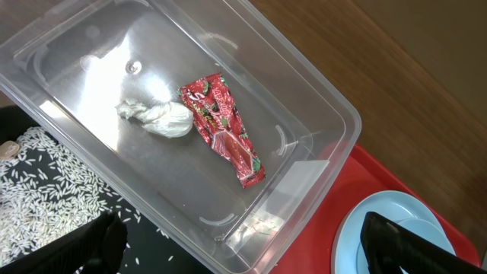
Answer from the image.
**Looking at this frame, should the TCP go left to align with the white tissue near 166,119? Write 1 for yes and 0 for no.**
1

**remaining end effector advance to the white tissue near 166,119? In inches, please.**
6.2 inches

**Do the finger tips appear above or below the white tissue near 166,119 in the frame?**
below

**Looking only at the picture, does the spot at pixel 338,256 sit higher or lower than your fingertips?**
lower

